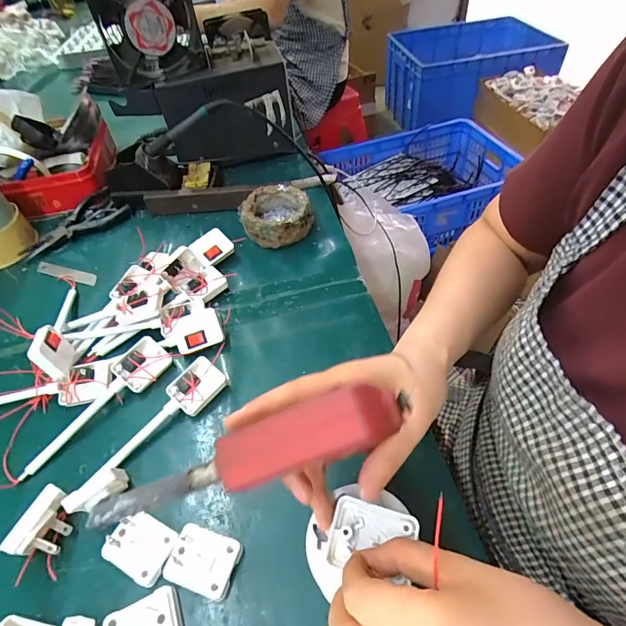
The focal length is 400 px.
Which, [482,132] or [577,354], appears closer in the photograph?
[577,354]

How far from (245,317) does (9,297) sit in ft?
1.057

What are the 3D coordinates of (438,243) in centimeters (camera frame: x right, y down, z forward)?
(37.2, -20.6, 118.9)

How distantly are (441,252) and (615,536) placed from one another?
1.043 meters

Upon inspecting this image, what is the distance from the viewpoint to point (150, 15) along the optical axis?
0.484 meters

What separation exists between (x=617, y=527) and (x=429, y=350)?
0.436 feet

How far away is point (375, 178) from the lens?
4.261ft

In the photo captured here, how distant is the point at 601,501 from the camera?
0.197 metres

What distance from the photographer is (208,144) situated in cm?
57.7

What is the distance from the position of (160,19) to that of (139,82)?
0.256 ft

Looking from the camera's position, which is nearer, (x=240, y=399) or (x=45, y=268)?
(x=240, y=399)

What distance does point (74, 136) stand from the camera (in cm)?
59.1

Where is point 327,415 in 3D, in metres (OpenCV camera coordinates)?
(0.007, 0.046, 0.182)

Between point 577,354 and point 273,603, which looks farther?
point 273,603

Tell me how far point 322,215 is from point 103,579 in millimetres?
440

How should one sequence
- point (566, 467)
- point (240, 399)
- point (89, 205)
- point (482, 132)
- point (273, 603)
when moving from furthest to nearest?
point (482, 132) → point (89, 205) → point (240, 399) → point (273, 603) → point (566, 467)

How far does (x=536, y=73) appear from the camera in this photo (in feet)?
5.353

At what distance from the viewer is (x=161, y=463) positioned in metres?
0.346

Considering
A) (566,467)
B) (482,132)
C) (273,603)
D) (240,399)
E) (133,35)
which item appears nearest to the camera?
(566,467)

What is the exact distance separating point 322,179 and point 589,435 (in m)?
0.475

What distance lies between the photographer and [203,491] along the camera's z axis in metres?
0.327

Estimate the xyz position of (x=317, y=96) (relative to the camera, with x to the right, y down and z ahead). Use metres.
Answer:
(0.013, -0.665, 1.226)

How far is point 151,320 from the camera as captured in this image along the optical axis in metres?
0.420
